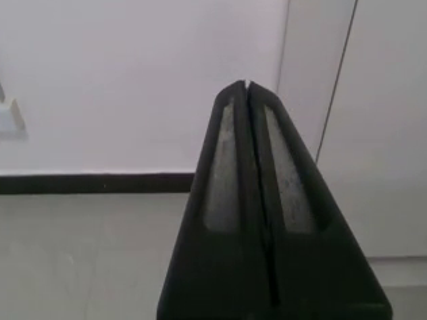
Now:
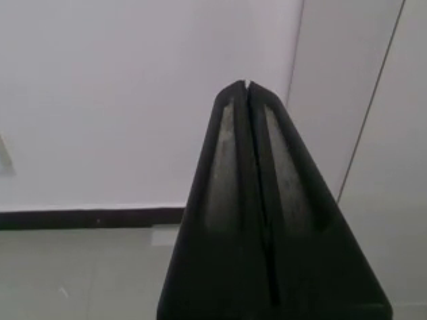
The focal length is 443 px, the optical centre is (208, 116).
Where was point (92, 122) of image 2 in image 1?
[101, 86]
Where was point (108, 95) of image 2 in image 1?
[116, 60]
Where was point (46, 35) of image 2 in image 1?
[62, 2]
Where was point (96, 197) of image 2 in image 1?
[103, 162]
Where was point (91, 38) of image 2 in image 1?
[102, 5]
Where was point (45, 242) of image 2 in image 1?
[54, 205]
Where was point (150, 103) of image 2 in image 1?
[155, 68]
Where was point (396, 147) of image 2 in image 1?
[371, 87]
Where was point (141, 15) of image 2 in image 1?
out of view
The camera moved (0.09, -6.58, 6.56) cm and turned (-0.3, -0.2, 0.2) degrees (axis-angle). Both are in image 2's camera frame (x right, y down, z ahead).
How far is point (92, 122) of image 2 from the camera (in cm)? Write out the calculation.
Match in image 1: (101, 86)
Lens distortion: small
With the camera's turn undone = (101, 86) rotated by (0.3, 0.2, -0.2) degrees = (102, 84)
Disparity in y = 84 - 122 = -38 px
Pixels from centre = 84 - 116 = -32 px
Depth = (focal length * move down - pixels from centre * move ahead) / disparity = (443 * (-6.58) - (-32) * 6.56) / (-38) = (-2914.94 - (-209.92)) / (-38) = -2705.02 / (-38) = 71.2 cm
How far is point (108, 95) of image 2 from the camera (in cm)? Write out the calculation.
Match in image 1: (116, 60)
Lens distortion: small
With the camera's turn undone = (116, 60) rotated by (0.3, 0.2, -0.2) degrees = (117, 58)
Disparity in y = 58 - 95 = -37 px
Pixels from centre = 58 - 116 = -58 px
Depth = (focal length * move down - pixels from centre * move ahead) / disparity = (443 * (-6.58) - (-58) * 6.56) / (-37) = (-2914.94 - (-380.48)) / (-37) = -2534.46 / (-37) = 68.5 cm
